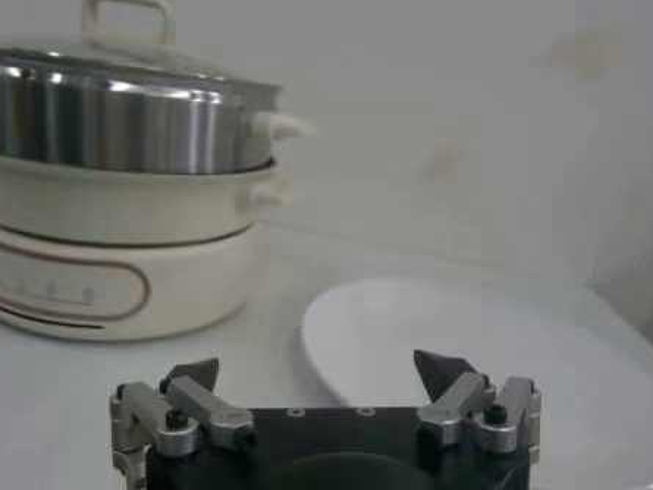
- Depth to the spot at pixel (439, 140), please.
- 29.0in
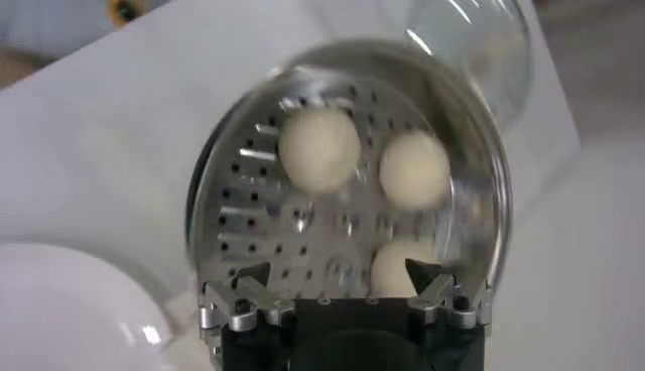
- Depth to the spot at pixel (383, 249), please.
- 13.3in
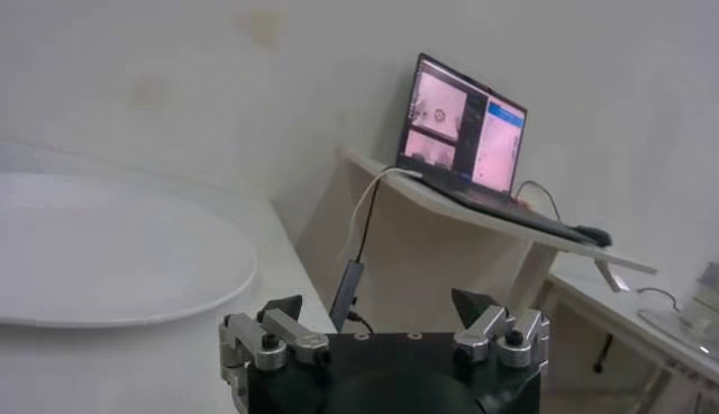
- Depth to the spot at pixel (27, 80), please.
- 22.9in
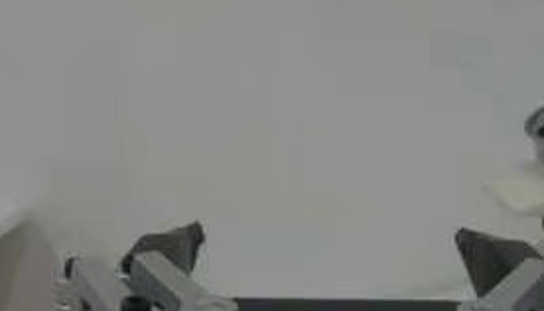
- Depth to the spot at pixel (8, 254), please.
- 31.5in
